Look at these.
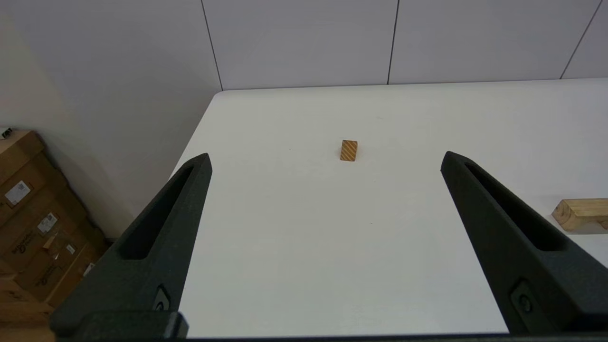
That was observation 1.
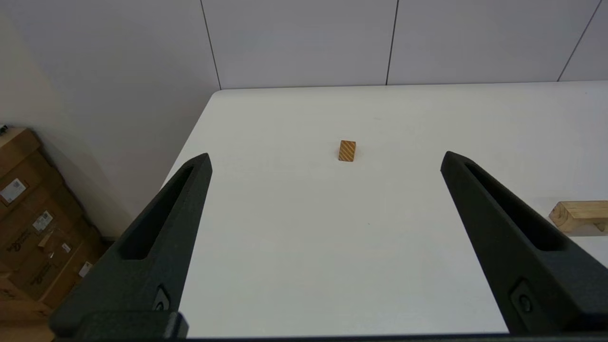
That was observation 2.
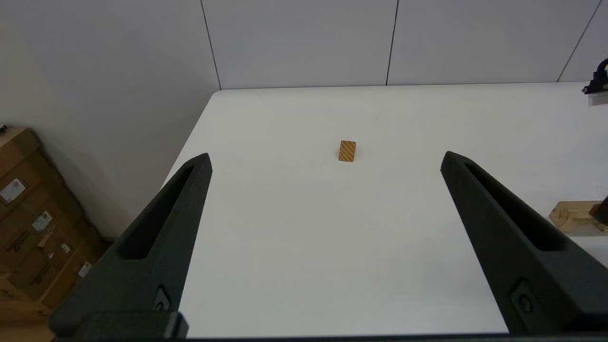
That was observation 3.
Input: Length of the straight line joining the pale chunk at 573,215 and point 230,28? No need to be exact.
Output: ~0.68 m
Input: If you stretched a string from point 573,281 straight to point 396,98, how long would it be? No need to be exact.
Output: Around 0.66 m.
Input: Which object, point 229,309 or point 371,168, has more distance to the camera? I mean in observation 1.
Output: The farther one is point 371,168.
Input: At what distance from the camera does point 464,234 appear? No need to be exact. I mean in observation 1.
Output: Approximately 0.40 m.
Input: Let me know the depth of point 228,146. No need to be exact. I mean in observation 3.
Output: About 0.55 m.
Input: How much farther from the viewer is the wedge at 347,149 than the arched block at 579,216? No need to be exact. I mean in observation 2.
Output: Something like 0.14 m.
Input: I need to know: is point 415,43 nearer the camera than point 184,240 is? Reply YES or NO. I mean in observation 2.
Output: NO.
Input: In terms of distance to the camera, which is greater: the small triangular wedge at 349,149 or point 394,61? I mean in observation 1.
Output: It would be point 394,61.
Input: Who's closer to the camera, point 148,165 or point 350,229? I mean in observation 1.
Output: That's point 350,229.
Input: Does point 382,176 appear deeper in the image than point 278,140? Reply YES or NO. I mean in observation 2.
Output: NO.
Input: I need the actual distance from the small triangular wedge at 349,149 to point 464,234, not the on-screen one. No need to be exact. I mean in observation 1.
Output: Roughly 0.21 m.
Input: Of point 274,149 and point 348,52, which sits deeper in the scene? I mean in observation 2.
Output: It's point 348,52.
